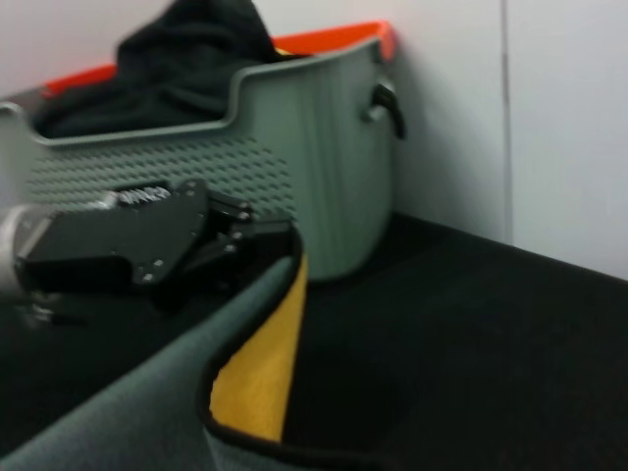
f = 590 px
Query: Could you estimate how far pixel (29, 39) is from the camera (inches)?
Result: 28.0 in
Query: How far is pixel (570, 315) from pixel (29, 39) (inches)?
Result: 26.1 in
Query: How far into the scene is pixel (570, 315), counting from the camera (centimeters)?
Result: 40.1 cm
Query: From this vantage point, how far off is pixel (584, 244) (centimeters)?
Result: 49.1 cm
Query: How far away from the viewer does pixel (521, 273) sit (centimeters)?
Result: 46.2 cm
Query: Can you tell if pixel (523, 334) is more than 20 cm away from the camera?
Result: yes
